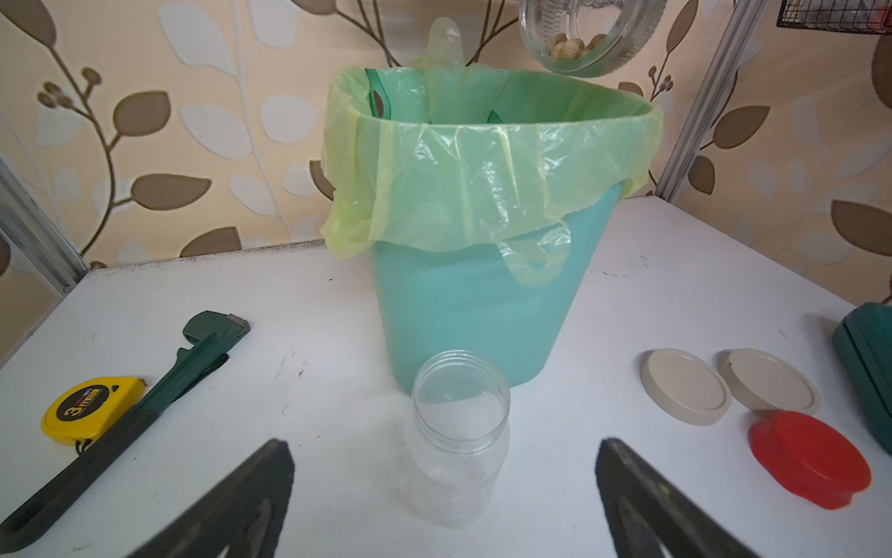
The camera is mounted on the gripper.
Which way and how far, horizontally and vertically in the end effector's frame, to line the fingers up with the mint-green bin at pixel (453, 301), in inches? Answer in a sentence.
In the tool frame, pointing the fingers straight at the mint-green bin at pixel (453, 301) calls for a shift of 0.3 inches right and 1.1 inches down.

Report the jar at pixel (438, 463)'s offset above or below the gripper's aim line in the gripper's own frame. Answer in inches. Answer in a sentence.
The gripper's vertical error to the jar at pixel (438, 463), expressed in its own frame, is 3.5 inches down.

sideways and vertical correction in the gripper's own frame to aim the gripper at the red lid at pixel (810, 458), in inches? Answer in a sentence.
To center the red lid at pixel (810, 458) on the tool axis, the gripper moves 12.4 inches right and 6.4 inches down.

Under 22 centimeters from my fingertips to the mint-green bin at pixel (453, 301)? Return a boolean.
true

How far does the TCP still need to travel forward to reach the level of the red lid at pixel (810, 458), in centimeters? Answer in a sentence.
The gripper's remaining advance to be level with the red lid at pixel (810, 458) is 11.0 centimeters.

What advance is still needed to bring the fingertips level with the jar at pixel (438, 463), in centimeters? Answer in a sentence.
The forward distance from the fingertips along the tool axis to the jar at pixel (438, 463) is 5.7 centimeters.

